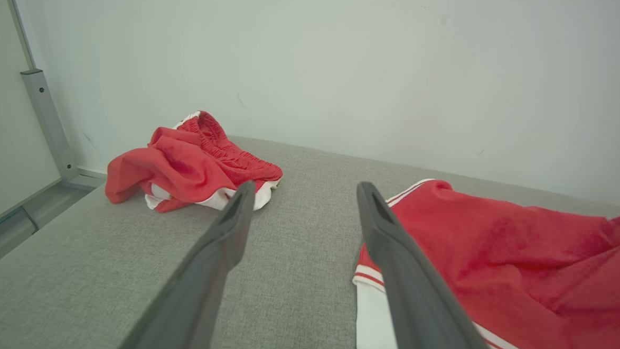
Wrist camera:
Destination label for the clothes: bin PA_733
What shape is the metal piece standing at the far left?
a long, narrow strip
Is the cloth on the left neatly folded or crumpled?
crumpled
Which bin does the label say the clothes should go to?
bin PA_733
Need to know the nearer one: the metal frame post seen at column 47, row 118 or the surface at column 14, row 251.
The surface at column 14, row 251.
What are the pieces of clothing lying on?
They are lying on a flat grey surface.
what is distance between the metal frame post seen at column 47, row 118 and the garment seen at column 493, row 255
910mm.
